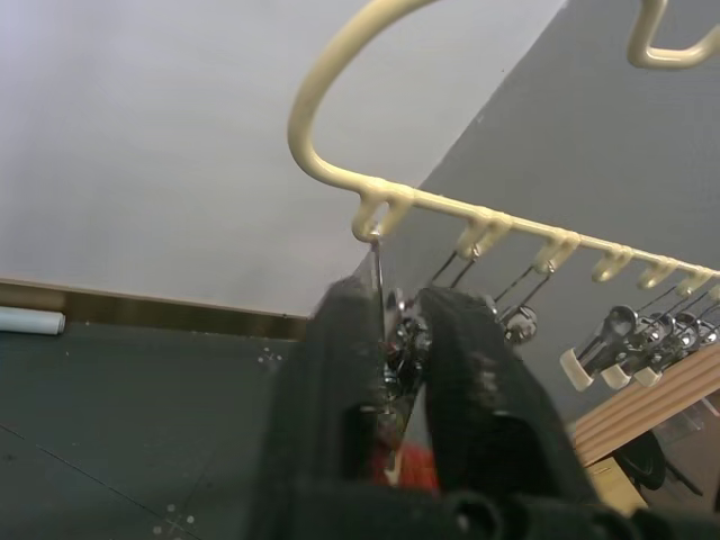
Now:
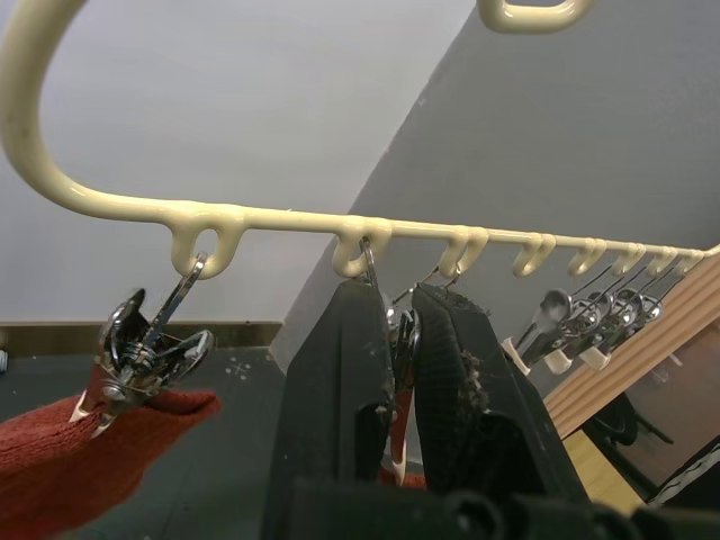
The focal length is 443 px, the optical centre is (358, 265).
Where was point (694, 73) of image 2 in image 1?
out of view
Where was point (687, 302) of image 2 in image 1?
out of view
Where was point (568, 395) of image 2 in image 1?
[602, 420]
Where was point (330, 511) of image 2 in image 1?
on the gripper
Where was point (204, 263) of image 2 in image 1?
moved
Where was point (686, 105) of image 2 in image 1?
out of view
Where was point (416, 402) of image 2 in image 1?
on the gripper
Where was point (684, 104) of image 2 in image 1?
out of view
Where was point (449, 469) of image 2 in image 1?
on the gripper
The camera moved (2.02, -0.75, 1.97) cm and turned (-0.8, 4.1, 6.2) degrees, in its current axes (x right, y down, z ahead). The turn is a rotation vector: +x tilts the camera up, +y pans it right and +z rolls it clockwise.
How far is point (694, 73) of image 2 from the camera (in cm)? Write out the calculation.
In image 1: out of view, so can't triangulate
Estimated depth ≈ 58.3 cm
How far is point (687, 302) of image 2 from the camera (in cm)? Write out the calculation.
In image 1: out of view, so can't triangulate
Estimated depth ≈ 41.9 cm
